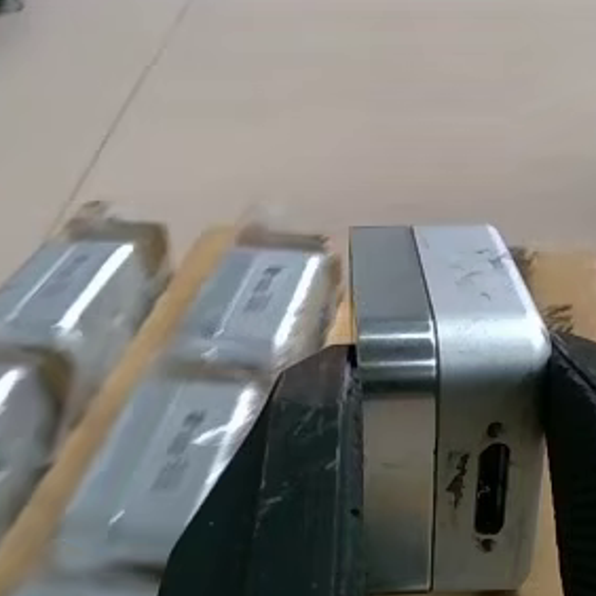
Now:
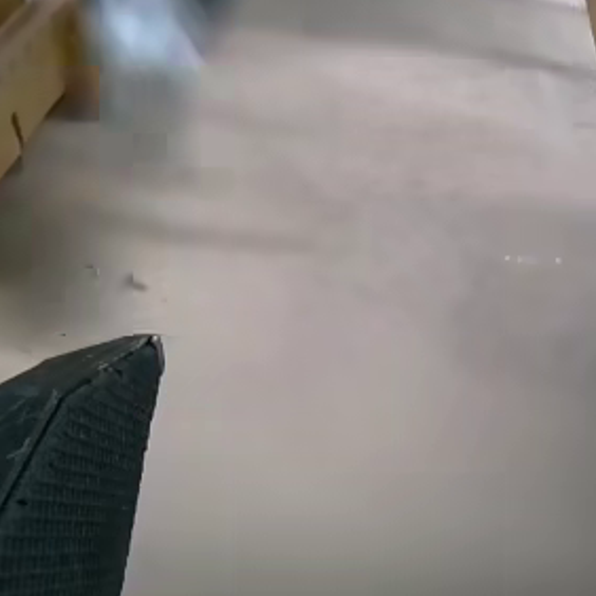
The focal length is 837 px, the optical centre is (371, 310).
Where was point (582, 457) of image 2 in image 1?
out of view
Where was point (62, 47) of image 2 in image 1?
out of view
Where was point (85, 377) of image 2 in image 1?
on the gripper
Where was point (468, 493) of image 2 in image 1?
out of view
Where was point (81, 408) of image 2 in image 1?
on the gripper
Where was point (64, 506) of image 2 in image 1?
on the gripper
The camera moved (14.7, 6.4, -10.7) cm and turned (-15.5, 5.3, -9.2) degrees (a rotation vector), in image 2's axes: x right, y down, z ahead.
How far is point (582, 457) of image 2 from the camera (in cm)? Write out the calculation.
In image 1: out of view, so can't triangulate
Estimated depth ≈ 24.4 cm
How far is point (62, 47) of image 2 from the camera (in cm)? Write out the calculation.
In image 1: out of view, so can't triangulate
Estimated depth ≈ 29.4 cm
